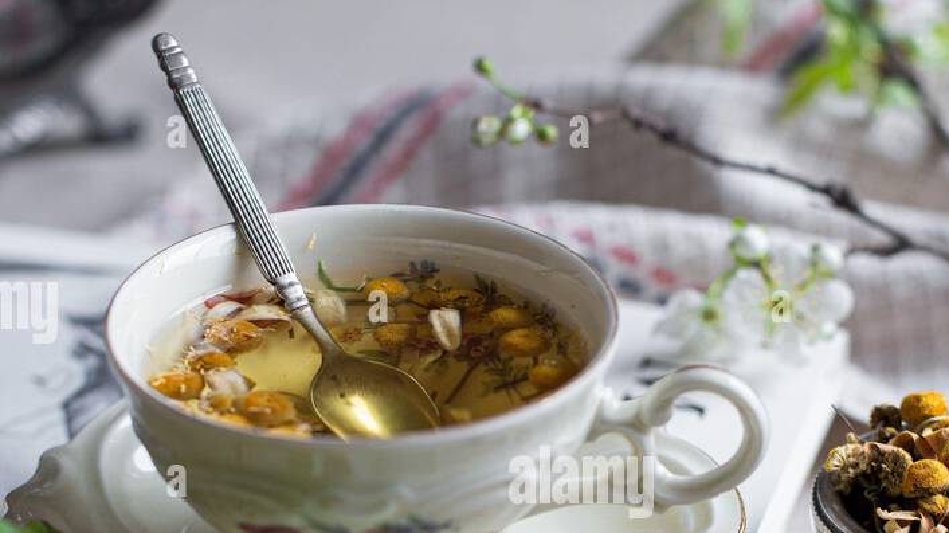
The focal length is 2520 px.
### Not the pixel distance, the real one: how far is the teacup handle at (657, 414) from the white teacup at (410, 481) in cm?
6.3 centimetres

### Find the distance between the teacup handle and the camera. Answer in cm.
49.2 centimetres

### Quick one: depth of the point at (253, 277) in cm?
51.0 centimetres

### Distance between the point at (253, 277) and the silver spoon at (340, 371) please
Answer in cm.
3.4 centimetres

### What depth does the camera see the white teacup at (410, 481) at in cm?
45.1 centimetres

